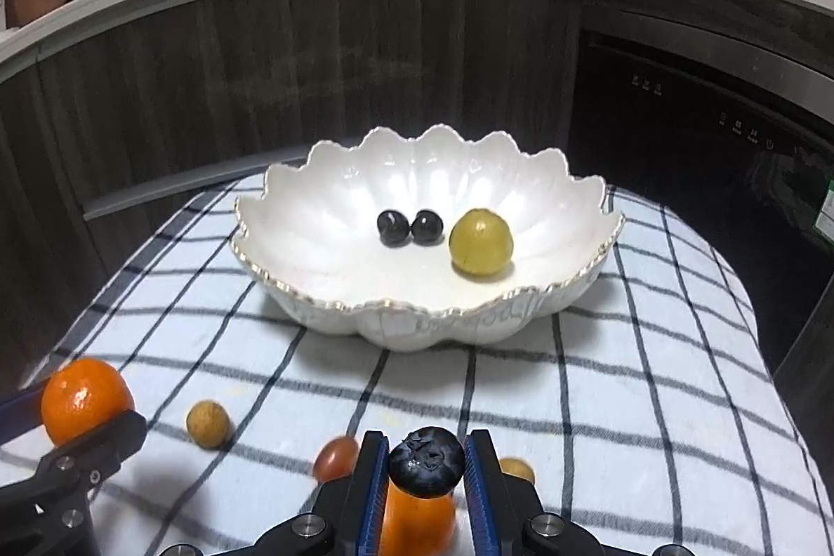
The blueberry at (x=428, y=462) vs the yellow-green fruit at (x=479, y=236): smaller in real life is the blueberry.
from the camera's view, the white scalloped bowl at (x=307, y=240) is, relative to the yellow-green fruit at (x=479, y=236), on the left.
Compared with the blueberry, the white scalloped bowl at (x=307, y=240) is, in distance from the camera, farther.
